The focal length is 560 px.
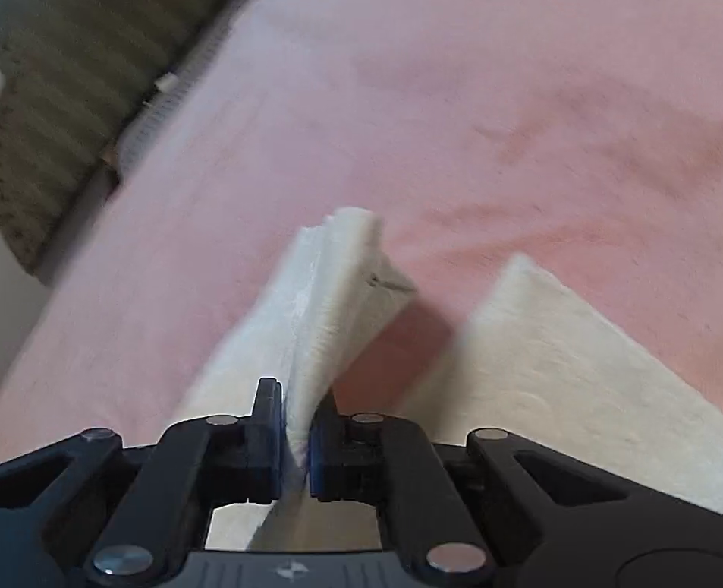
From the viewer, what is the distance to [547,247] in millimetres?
187

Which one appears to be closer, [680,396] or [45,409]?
[680,396]

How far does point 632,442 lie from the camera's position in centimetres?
13.0

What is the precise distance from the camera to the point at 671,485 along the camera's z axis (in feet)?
0.38

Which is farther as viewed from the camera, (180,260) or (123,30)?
(123,30)

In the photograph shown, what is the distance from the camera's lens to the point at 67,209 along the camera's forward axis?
132.9cm

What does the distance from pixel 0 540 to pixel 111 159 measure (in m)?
1.36

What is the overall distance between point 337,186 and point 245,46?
1.306ft

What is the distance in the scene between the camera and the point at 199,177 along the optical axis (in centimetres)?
48.3

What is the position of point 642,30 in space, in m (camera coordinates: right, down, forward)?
(0.120, -0.106, 0.196)

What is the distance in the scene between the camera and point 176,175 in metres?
0.54

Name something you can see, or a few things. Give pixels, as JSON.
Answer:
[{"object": "pants", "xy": [336, 283]}]

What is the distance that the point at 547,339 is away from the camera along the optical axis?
0.17 m

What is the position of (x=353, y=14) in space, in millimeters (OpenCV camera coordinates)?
(-2, -230, 429)

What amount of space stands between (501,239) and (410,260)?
0.04 meters

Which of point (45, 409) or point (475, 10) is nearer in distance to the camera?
point (475, 10)

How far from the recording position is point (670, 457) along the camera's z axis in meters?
0.12

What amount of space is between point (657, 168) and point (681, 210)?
0.81 inches
